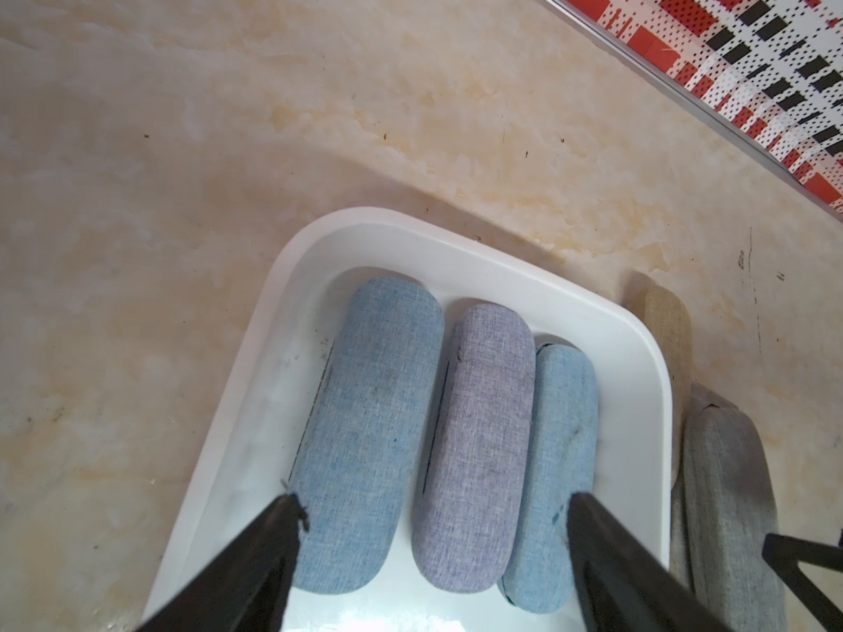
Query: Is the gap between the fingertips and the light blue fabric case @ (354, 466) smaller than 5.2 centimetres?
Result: no
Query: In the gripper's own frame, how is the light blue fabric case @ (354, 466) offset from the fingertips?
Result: left 3.9 centimetres / down 5.9 centimetres / forward 6.6 centimetres
